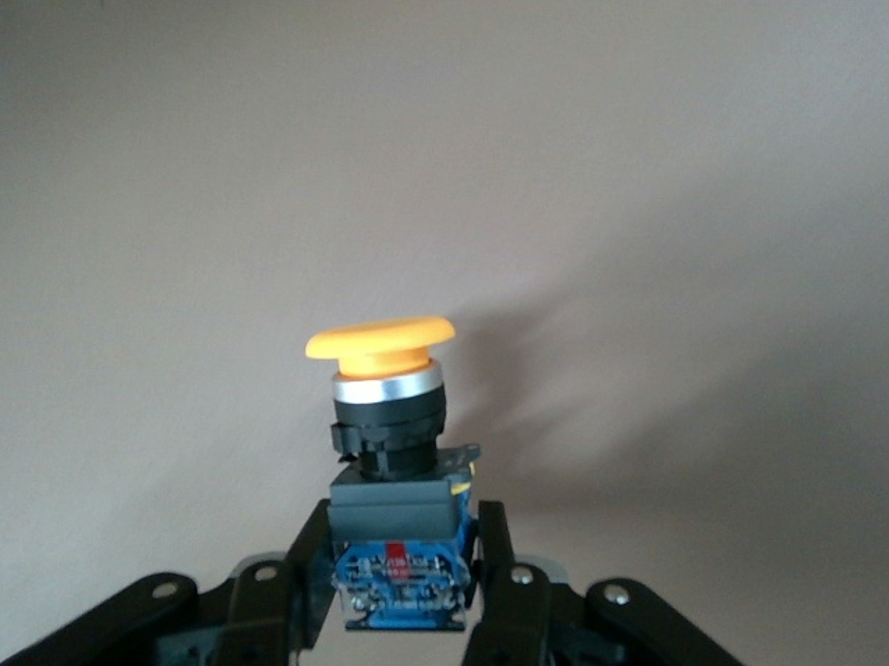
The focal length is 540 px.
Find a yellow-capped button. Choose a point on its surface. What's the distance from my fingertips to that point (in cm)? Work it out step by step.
Where the fingertips would meet: at (412, 530), depth ≈ 16.4 cm
Yellow-capped button: at (375, 350), depth ≈ 13.0 cm
Forward = object depth − fingertip depth = 13.0 − 16.4 = -3.4 cm
Right of the fingertips ≈ -0.7 cm
Down from the fingertips ≈ -5.6 cm
Total distance = √(forward² + right² + down²) = √((-3.4)² + (-0.7)² + (-5.6)²) = 6.6 cm
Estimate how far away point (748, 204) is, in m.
0.182
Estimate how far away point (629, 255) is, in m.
0.190
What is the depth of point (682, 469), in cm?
18.7
